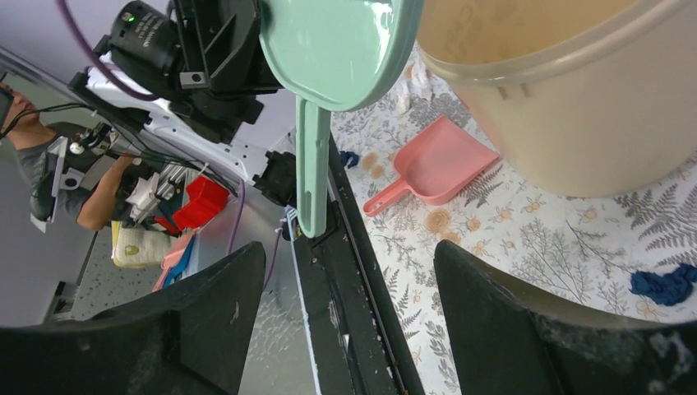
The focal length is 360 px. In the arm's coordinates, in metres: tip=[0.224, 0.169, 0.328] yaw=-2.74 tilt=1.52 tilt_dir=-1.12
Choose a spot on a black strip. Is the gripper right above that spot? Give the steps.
Black strip: pixel (405, 370)
Spot straight below the gripper: (556, 367)
Error right in the image ≈ -0.179 m
Error up in the image ≈ 0.019 m
Image right, in the arm's axes = (cos(yaw), sin(yaw)) = (cos(-2.74), sin(-2.74)) = (-0.920, -0.391)
Image up, in the arm's axes = (-sin(yaw), cos(yaw)) = (0.391, -0.920)
Move = error right · image right + error up · image up = -0.179 · (-0.920, -0.391) + 0.019 · (0.391, -0.920) = (0.172, 0.053) m
New position = tip + move = (0.224, 0.169) + (0.172, 0.053) = (0.396, 0.222) m
Distance to move = √(0.172² + 0.053²) = 0.180 m
Lined up (within 0.02 m)? 0.180 ≥ 0.02, so no
